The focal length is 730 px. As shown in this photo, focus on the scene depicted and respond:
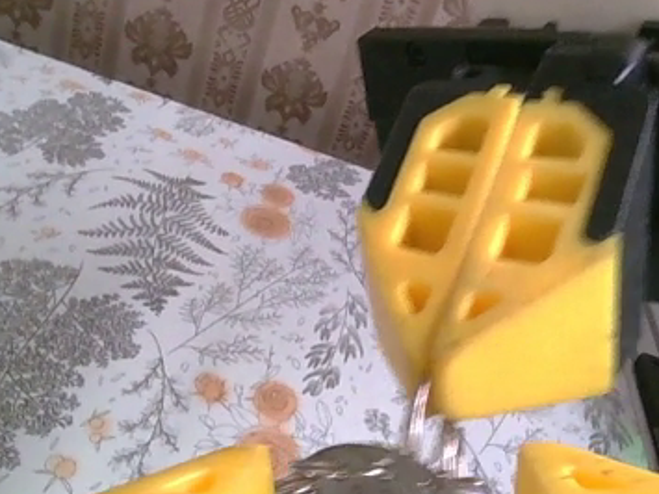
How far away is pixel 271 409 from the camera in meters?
0.438

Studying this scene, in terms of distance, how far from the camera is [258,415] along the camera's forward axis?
16.99 inches

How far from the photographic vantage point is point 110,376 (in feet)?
1.389

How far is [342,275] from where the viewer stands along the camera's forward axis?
21.86 inches

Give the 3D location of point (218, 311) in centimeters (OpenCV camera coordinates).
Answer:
(-7.3, 4.2, 48.7)

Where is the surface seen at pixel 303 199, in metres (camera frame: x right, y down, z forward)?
(-0.021, -0.041, 0.620)

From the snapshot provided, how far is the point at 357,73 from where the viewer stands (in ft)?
2.307

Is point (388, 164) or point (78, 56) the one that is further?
point (78, 56)

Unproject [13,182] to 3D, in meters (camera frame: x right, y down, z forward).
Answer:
(-0.224, -0.046, 0.529)

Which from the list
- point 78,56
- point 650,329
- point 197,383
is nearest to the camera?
point 197,383

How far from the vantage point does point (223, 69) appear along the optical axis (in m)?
0.725

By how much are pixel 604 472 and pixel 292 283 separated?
1.493ft

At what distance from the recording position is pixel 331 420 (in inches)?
17.48

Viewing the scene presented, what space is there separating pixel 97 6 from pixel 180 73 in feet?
0.328

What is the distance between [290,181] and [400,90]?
45.7cm

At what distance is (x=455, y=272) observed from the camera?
4.95 inches

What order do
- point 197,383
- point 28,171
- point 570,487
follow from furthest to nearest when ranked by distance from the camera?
1. point 28,171
2. point 197,383
3. point 570,487

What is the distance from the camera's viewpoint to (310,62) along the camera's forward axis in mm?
705

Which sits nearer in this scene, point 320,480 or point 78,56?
point 320,480

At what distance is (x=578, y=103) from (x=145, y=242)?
16.62 inches

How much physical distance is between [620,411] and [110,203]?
1.329 feet

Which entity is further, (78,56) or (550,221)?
(78,56)

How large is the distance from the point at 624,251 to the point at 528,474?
0.054m
